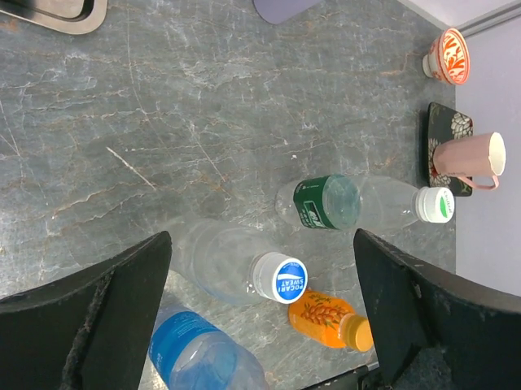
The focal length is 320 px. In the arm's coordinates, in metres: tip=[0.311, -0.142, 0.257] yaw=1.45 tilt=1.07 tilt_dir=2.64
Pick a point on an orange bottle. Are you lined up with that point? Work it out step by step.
Orange bottle: pixel (326, 318)
Where the gripper would land if lowered straight down: (140, 226)
Error right in the picture ≈ 0.216 m
Error up in the picture ≈ -0.120 m
Picture right, in the arm's axes = (cos(yaw), sin(yaw)) = (cos(1.45), sin(1.45)) = (0.121, 0.993)
Picture up, in the arm's axes = (-sin(yaw), cos(yaw)) = (-0.993, 0.121)
Move = error right × picture right + error up × picture up = 0.216 × (0.121, 0.993) + (-0.120) × (-0.993, 0.121) = (0.145, 0.200) m
New position = tip + move = (0.311, -0.142) + (0.145, 0.200) = (0.456, 0.058) m
Distance to move = √(0.145² + 0.200²) = 0.247 m
Lined up (within 0.02 m)? 0.247 ≥ 0.02, so no
